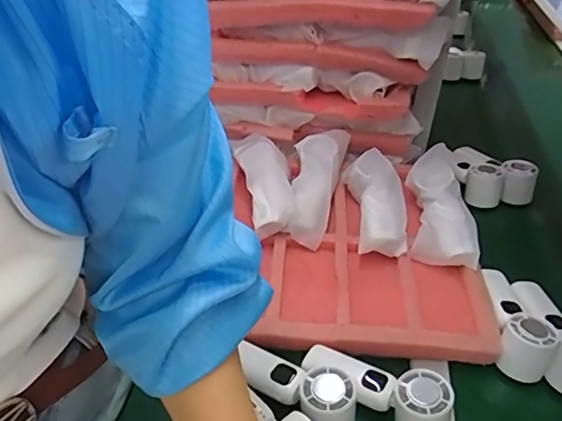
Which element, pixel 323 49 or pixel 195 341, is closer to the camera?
pixel 195 341

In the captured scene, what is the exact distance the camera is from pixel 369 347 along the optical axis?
22.19 inches

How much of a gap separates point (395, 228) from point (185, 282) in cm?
38.3

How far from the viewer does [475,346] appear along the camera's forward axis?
56.7 cm

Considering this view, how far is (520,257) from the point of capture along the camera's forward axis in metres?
0.892

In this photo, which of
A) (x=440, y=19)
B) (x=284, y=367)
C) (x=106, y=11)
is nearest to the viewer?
(x=106, y=11)

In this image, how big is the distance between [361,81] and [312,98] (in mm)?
84

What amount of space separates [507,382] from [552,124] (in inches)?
39.67

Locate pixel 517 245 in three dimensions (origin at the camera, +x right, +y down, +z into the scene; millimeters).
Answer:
(417, 62, 903)

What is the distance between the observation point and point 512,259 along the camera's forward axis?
2.957 ft

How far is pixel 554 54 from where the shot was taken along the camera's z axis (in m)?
1.426

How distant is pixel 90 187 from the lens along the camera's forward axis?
264 millimetres

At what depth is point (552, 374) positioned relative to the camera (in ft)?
1.813

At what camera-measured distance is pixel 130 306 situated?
36.6 centimetres

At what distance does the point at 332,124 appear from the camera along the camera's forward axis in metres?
0.807

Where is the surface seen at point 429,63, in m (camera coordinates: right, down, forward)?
(0.207, -0.205, 0.714)

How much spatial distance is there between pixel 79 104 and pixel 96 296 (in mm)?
180

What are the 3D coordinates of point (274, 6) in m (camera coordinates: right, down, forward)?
(-0.008, -0.281, 0.705)

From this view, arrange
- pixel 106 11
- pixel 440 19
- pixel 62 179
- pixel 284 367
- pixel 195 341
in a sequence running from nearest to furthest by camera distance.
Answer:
pixel 106 11 → pixel 62 179 → pixel 195 341 → pixel 284 367 → pixel 440 19

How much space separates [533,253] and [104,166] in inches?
32.08

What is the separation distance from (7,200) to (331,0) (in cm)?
55.3

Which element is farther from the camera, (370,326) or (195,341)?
(370,326)
